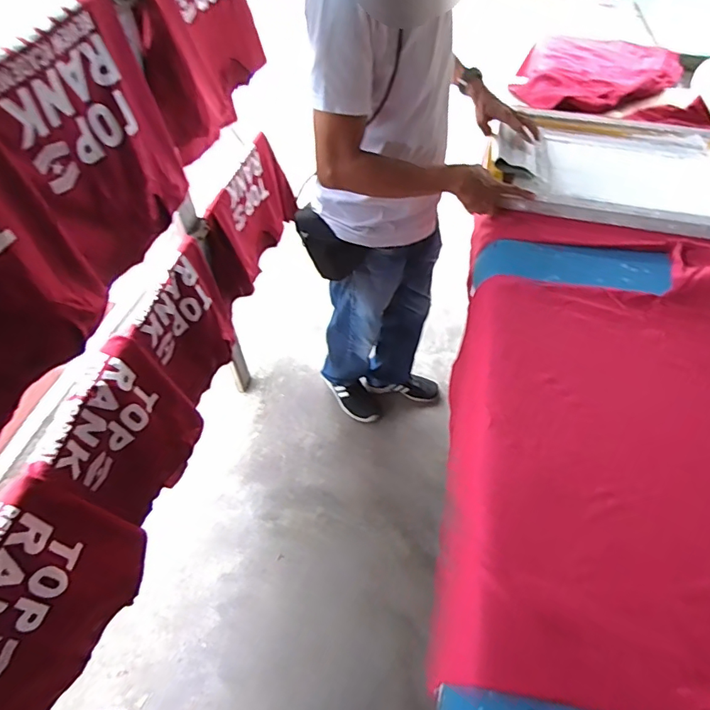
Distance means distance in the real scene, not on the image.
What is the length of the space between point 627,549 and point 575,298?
431 mm

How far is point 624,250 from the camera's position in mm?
905

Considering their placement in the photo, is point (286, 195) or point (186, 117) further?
point (286, 195)

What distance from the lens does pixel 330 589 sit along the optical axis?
1.348 m

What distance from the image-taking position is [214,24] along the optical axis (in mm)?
1103

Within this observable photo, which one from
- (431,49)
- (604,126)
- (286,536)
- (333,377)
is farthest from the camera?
(333,377)

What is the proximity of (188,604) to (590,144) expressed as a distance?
1.605 m

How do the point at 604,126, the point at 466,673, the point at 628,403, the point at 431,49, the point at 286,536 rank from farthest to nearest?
the point at 286,536
the point at 604,126
the point at 431,49
the point at 628,403
the point at 466,673

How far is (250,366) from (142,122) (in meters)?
1.006

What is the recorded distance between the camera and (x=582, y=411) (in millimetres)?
690

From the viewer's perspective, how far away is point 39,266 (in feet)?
2.289

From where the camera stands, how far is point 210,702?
3.900 feet

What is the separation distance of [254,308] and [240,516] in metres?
0.697

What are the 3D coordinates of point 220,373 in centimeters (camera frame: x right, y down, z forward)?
(-47.3, 6.4, 173.7)

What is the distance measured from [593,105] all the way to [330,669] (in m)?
1.660

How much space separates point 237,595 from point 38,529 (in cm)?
67.4

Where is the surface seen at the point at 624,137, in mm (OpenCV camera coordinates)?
(692, -558, 1182)

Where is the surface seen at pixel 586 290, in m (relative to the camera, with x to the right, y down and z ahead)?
(0.418, -0.117, 0.839)

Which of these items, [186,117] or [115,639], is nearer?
[186,117]

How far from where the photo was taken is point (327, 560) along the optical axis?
1.392 meters

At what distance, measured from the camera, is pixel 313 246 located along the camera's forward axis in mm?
1076

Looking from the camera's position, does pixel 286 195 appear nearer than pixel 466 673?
No

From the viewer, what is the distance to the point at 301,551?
1407mm
